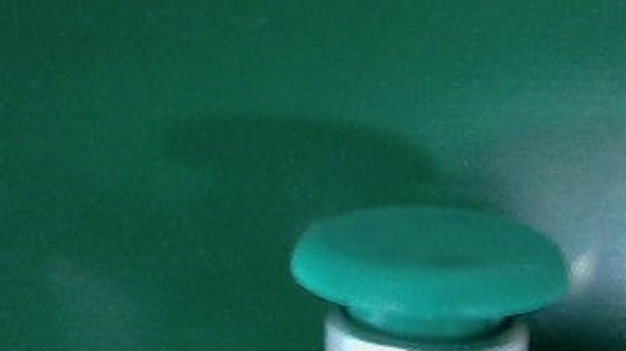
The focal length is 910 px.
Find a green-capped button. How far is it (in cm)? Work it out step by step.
Position in the image: (430, 275)
Edges: (293, 273), (566, 273)
Apparent size = 566 − 293 = 273 px
Physical size ≈ 4.3 cm
Distance from the camera = focal length × physical size / apparent size = 910 × 4.3 / 273 = 14.3 cm
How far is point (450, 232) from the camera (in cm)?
14.8
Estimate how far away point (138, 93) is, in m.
0.156
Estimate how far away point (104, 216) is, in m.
0.159
